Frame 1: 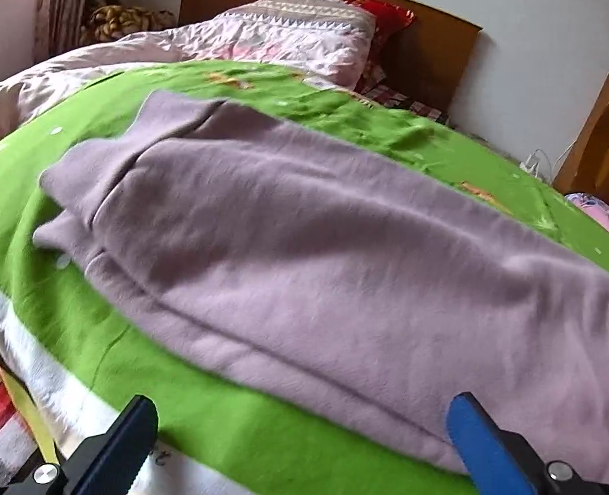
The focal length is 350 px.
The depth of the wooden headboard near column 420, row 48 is 1.322 m.
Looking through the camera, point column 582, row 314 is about 0.169 m away.
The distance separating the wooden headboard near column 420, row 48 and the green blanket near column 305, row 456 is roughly 1.626 m.
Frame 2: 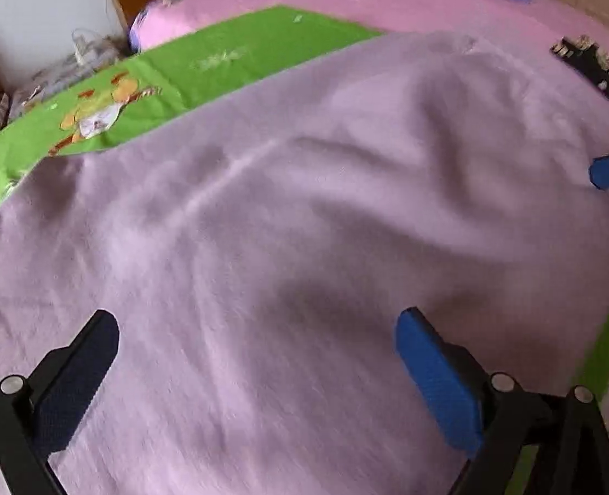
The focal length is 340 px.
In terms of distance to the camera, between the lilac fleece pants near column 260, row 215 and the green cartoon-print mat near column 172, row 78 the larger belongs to the green cartoon-print mat.
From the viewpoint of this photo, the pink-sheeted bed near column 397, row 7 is 0.683 m away.
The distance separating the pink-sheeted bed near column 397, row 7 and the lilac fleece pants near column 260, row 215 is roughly 0.826 m.
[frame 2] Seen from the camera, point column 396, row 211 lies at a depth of 0.161 m.
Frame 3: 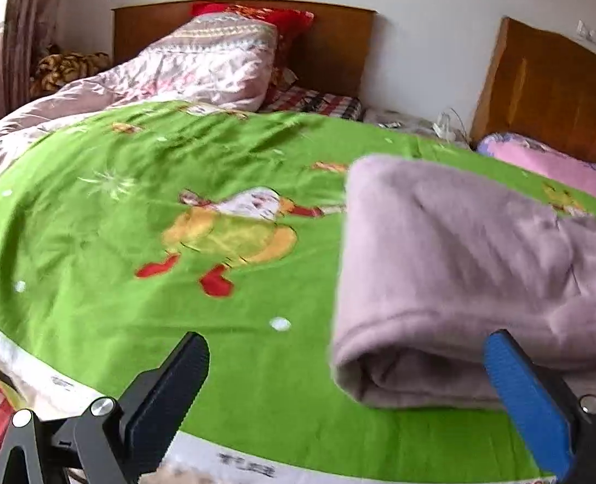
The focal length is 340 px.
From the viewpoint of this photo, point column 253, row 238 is 0.255 m away.
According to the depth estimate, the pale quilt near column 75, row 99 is 0.910 m from the camera.
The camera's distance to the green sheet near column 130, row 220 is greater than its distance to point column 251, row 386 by 0.100 m.
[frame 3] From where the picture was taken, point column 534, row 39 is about 1.090 m away.
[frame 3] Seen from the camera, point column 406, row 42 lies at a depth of 1.356 m.
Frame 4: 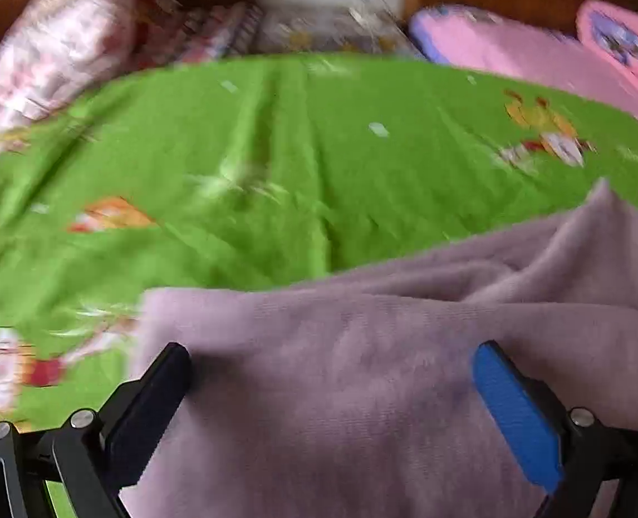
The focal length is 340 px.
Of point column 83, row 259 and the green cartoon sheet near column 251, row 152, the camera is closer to point column 83, row 259.
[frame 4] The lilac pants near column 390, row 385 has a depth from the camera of 0.104 m.
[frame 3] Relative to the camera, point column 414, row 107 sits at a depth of 1.525 m.
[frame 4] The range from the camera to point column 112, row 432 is 0.063 m.
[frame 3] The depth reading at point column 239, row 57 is 1.084 m.
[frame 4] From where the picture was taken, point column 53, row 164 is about 0.225 m away.
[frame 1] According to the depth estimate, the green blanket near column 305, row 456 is 0.100 m from the camera.
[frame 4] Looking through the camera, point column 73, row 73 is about 0.593 m away.
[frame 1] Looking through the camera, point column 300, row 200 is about 0.165 m away.
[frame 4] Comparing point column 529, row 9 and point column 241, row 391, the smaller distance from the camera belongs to point column 241, row 391.
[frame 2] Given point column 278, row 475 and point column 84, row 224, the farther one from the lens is point column 84, row 224.
